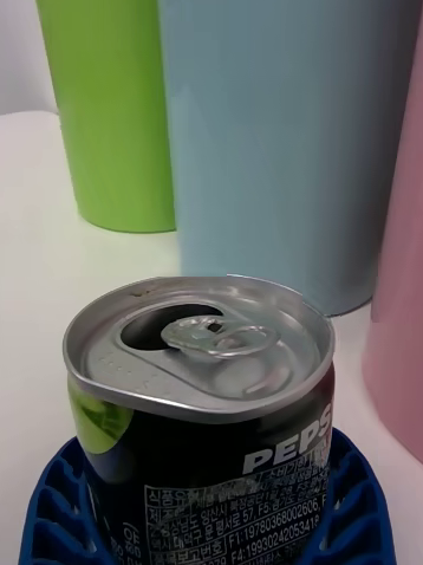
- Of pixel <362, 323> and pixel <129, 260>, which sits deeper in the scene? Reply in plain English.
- Pixel <129, 260> is the more distant one.
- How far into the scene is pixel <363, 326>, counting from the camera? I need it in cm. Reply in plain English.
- Depth: 28.9 cm.
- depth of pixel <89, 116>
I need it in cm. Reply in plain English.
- Maybe 35.7 cm.
